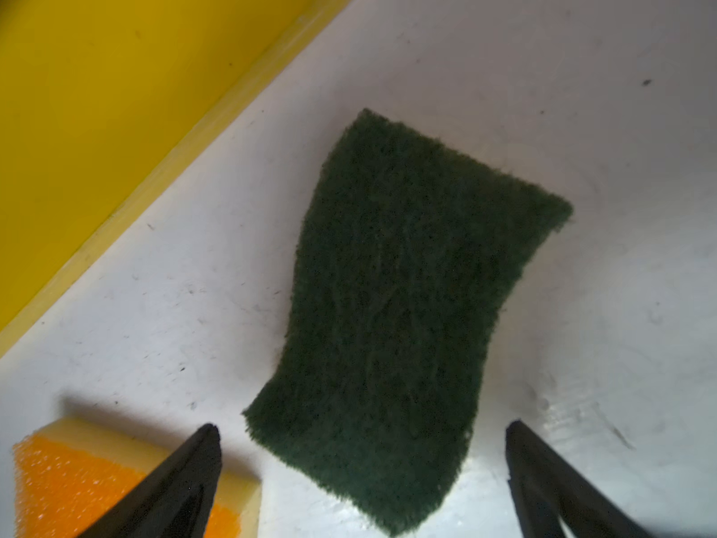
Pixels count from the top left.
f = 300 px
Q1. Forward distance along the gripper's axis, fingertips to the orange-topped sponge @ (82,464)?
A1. 20 millimeters.

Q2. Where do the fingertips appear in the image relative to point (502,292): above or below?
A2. Below.

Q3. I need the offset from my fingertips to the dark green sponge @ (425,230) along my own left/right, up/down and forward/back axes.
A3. Right 19 millimeters, up 56 millimeters, forward 22 millimeters.

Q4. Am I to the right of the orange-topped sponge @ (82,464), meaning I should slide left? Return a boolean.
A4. True

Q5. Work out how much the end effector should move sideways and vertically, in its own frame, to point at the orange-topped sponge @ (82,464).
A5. Left 121 millimeters, down 44 millimeters.

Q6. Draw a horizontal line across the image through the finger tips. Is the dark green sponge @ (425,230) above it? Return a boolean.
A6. True.

